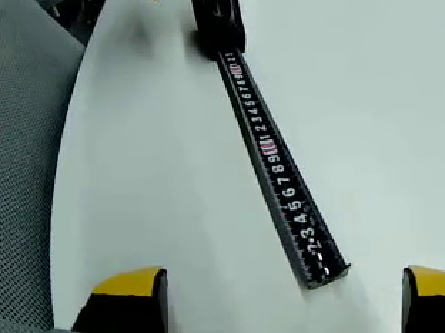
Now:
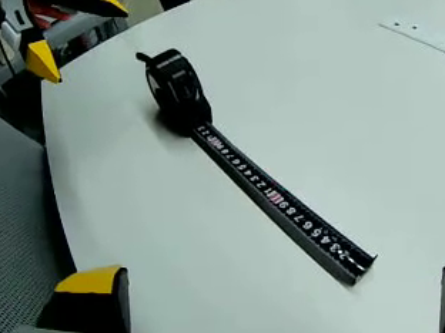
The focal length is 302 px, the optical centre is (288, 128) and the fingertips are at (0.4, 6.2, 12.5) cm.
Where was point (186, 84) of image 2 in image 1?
[218, 1]
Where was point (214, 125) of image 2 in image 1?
[244, 56]
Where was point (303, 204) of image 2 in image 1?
[295, 165]
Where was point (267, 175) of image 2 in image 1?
[272, 120]
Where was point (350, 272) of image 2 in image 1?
[309, 273]
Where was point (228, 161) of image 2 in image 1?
[238, 94]
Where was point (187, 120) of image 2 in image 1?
[216, 42]
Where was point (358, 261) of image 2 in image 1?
[328, 262]
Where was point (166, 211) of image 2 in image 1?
[156, 130]
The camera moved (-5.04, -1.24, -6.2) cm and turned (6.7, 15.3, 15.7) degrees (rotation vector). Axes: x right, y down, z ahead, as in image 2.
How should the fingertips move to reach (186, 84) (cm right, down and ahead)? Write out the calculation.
Same point in image 1: (218, 1)
Lens distortion: significant, but it mostly cancels in the depth
With the camera's turn undone = (218, 1) rotated by (-6.7, -15.3, -15.7) degrees = (100, 65)
Disparity in x = 100 - 186 = -86 px
Pixels from centre = 100 - 288 = -188 px
Depth = (focal length · move right - pixels from centre · move ahead) / disparity = (302 · (-5.04) - (-188) · (-6.2)) / (-86) = (-1522.08 - 1165.6) / (-86) = -2687.68 / (-86) = 31.3 cm
Right of the camera ≈ -11.1 cm
Down from the camera ≈ -4.8 cm
Offset = (right, down, depth) - fingertips = (-11.1, -4.8, 31.3) - (0.4, 6.2, 12.5) = (-11.5, -11.0, 18.8) cm
Would closing now pinch that exact spot? no
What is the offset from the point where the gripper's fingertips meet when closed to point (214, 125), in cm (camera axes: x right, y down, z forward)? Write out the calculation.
Same point in image 1: (244, 56)
Lens distortion: small
With the camera's turn undone = (244, 56) rotated by (-6.7, -15.3, -15.7) degrees = (144, 115)
Disparity in x = 144 - 214 = -70 px
Pixels from centre = 144 - 288 = -144 px
Depth = (focal length · move right - pixels from centre · move ahead) / disparity = (302 · (-5.04) - (-144) · (-6.2)) / (-70) = (-1522.08 - 892.8) / (-70) = -2414.88 / (-70) = 34.5 cm
Right of the camera ≈ -8.6 cm
Down from the camera ≈ -0.4 cm
Offset = (right, down, depth) - fingertips = (-8.6, -0.4, 34.5) - (0.4, 6.2, 12.5) = (-9.0, -6.6, 22.0) cm
Would closing now pinch that exact spot? no
